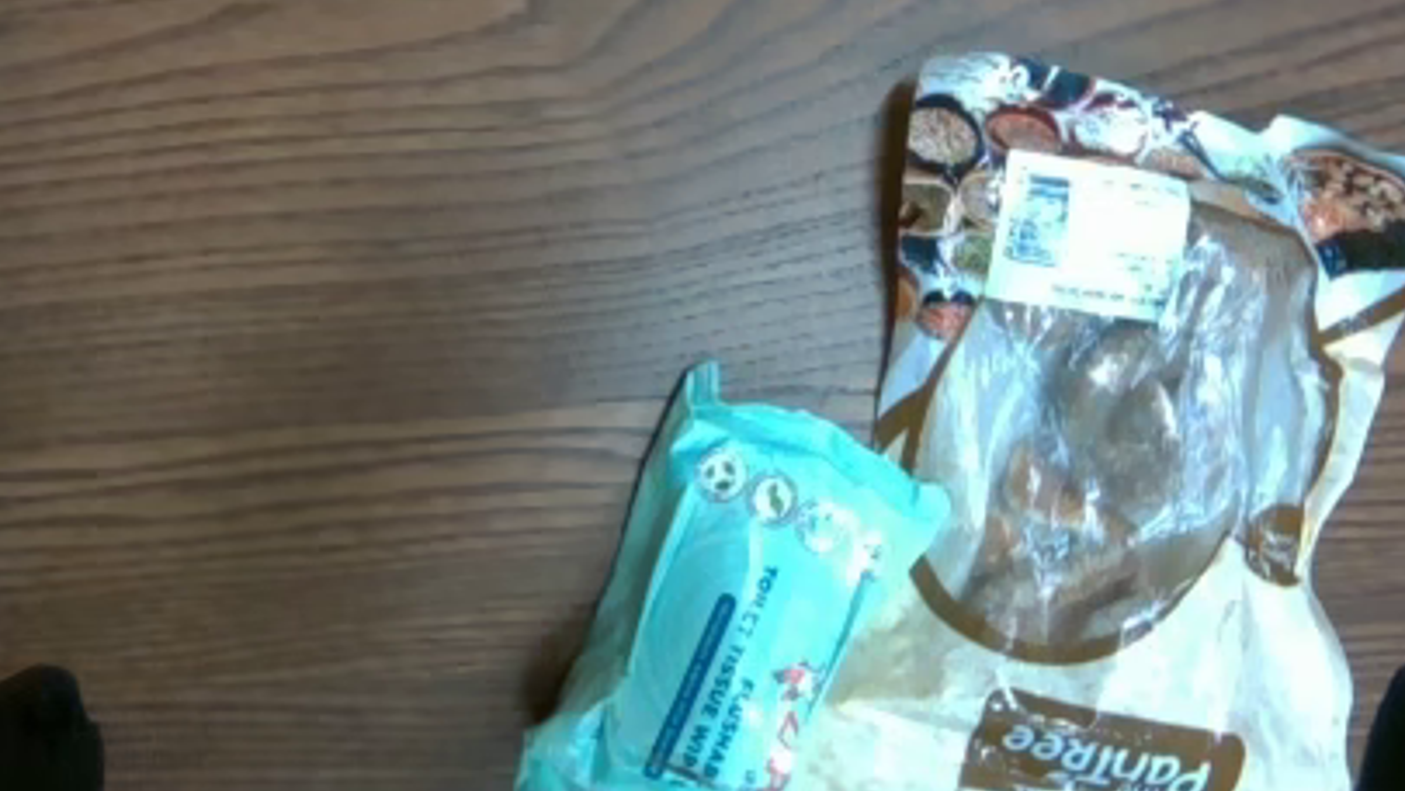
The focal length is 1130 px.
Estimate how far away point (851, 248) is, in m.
0.32
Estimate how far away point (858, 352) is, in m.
0.32
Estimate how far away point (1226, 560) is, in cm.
29.3
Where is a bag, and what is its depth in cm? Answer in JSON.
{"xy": [778, 529], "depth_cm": 29.4}
